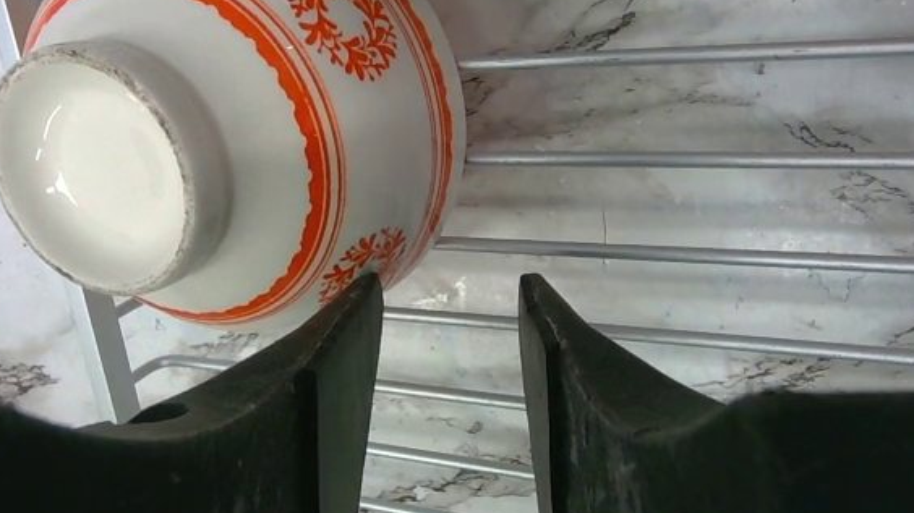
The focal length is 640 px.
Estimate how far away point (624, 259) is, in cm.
20.3
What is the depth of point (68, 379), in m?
0.302
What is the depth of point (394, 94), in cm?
13.2
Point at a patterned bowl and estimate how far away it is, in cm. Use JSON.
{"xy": [227, 114], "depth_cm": 11.6}
